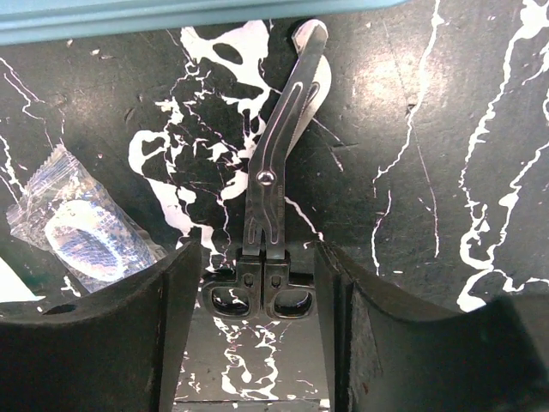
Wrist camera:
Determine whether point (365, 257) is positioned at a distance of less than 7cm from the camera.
no
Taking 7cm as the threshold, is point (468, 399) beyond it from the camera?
no
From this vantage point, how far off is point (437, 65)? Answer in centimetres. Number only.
10.9
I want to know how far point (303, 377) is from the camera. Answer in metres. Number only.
0.230
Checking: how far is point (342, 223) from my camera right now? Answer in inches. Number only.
5.9
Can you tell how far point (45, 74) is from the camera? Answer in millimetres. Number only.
112
